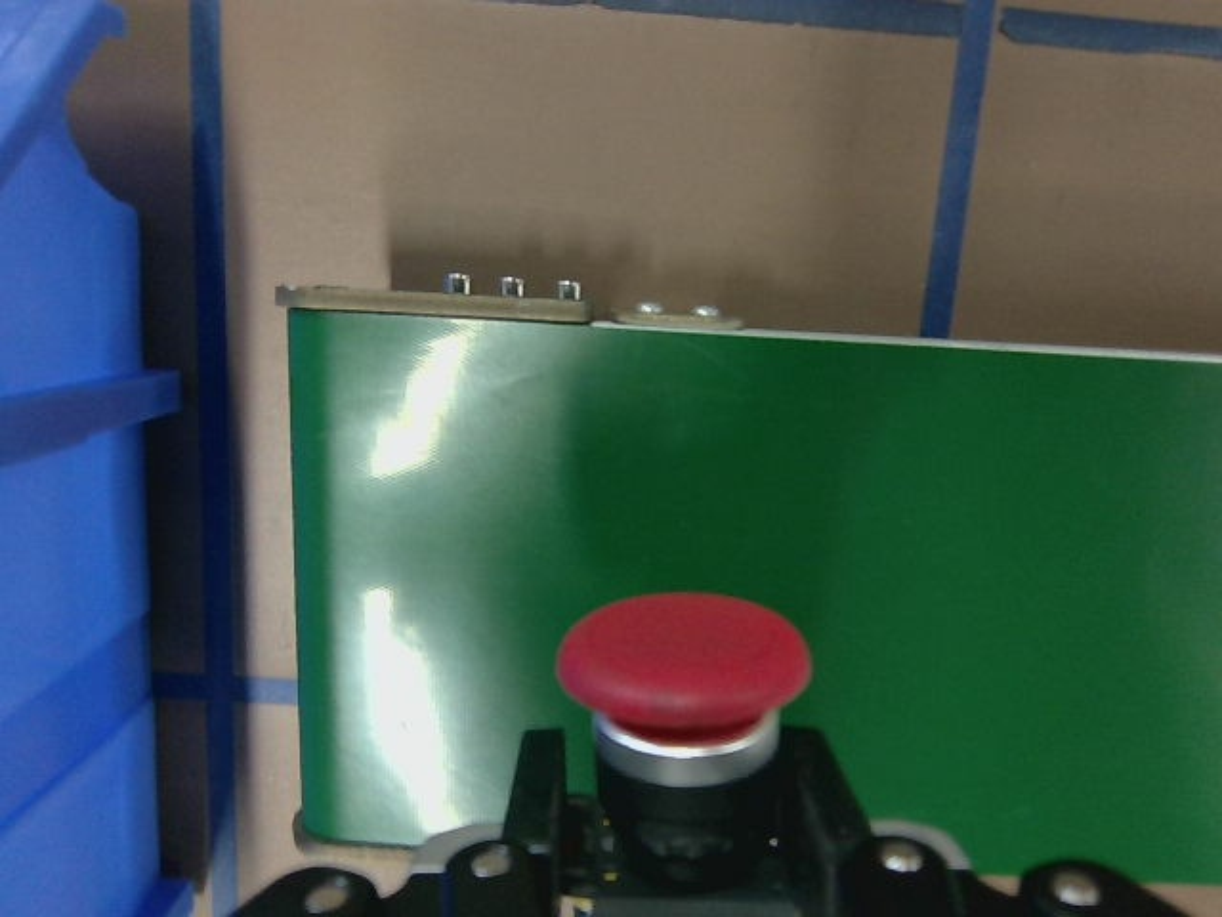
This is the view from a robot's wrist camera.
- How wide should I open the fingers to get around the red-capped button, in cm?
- ~4.2 cm
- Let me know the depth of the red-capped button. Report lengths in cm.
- ~14.1 cm
